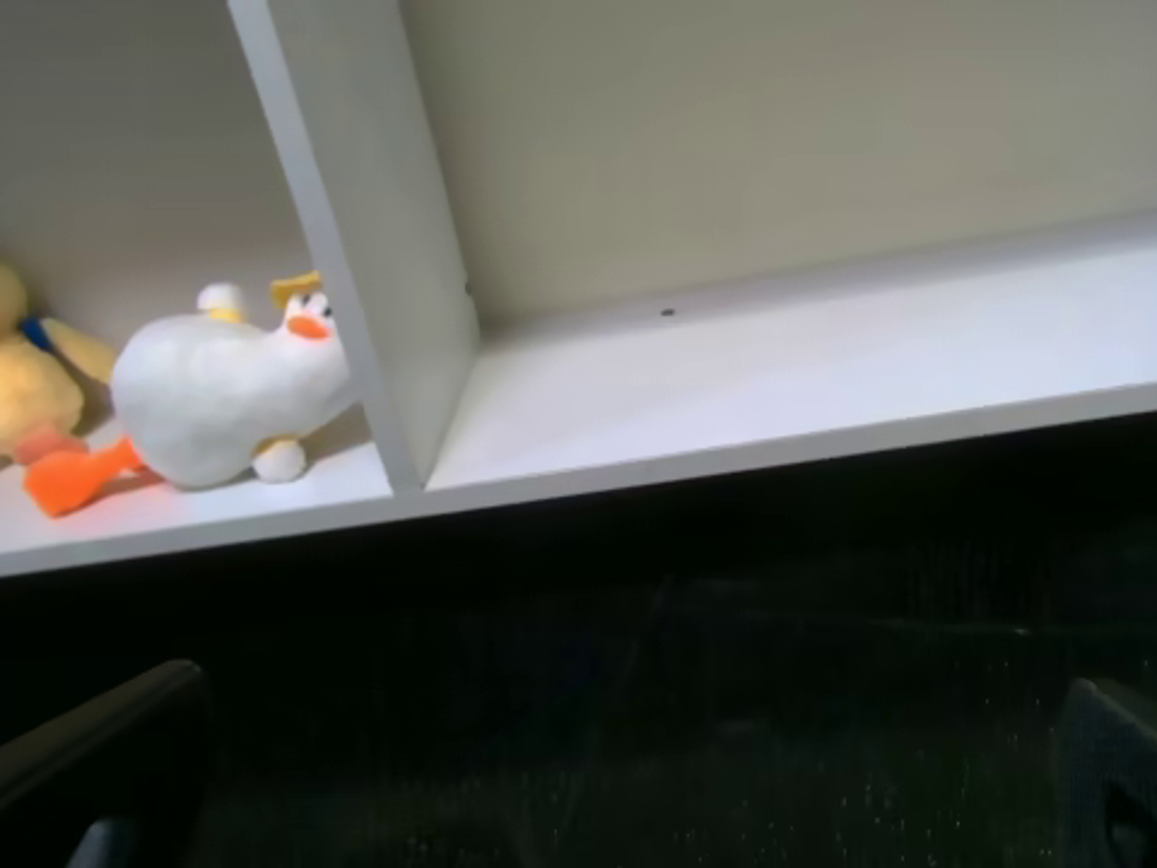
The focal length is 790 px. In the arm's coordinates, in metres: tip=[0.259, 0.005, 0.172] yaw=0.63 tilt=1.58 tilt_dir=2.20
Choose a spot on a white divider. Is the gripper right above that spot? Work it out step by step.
White divider: at (367, 242)
Going straight down, the gripper lands: below the image
Gap right in the image ≈ -0.087 m
Gap up in the image ≈ 0.225 m
Image right, in the arm's axes = (cos(yaw), sin(yaw)) = (cos(0.63), sin(0.63)) = (0.808, 0.589)
Image up, in the arm's axes = (-sin(yaw), cos(yaw)) = (-0.589, 0.808)
Move = gap right × image right + gap up × image up = -0.087 × (0.808, 0.589) + 0.225 × (-0.589, 0.808) = (-0.203, 0.131) m
Target = tip + move = (0.259, 0.005) + (-0.203, 0.131) = (0.056, 0.136) m
Length of the move = √((-0.203)² + 0.131²) = 0.242 m
Lined up (within 0.02 m)? 0.242 ≥ 0.02, so no
